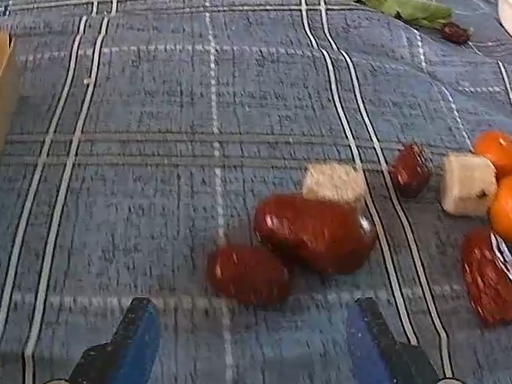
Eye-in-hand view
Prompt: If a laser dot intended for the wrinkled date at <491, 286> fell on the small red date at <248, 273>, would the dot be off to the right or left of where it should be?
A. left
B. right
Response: A

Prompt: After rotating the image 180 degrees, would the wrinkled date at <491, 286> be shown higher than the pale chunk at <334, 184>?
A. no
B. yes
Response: B

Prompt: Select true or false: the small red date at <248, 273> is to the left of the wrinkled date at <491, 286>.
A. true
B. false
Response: A

